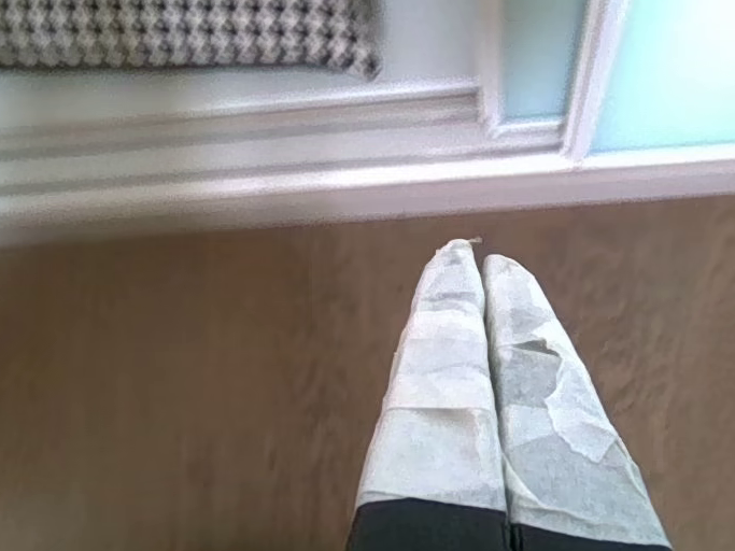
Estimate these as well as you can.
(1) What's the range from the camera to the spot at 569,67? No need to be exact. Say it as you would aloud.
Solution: fifty-eight centimetres
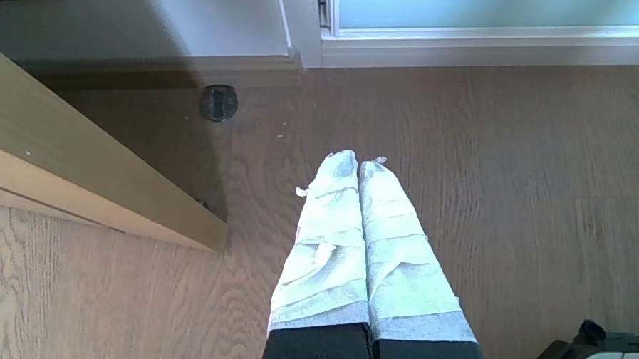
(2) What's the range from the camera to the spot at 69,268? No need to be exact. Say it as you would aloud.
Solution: seventy centimetres
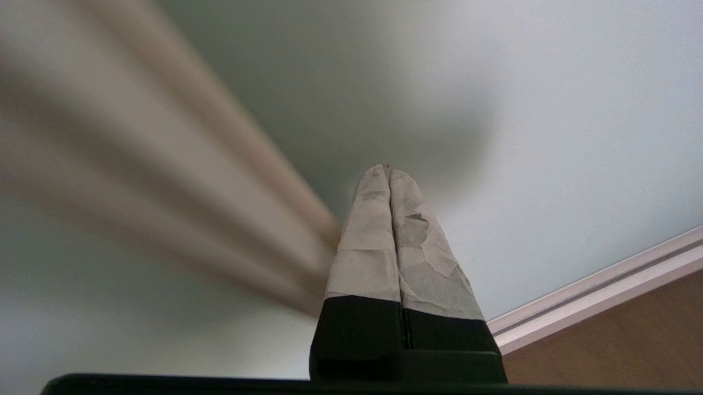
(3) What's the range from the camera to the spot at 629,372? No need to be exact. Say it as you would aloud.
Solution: fifty-nine centimetres
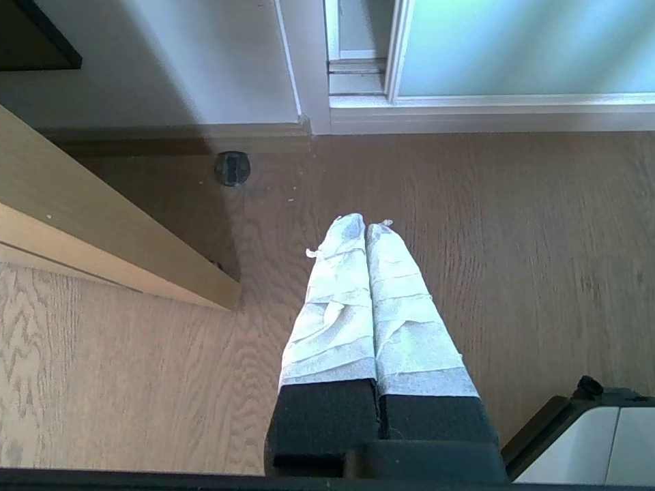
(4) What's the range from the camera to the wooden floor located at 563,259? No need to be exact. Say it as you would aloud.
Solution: seventy-one centimetres
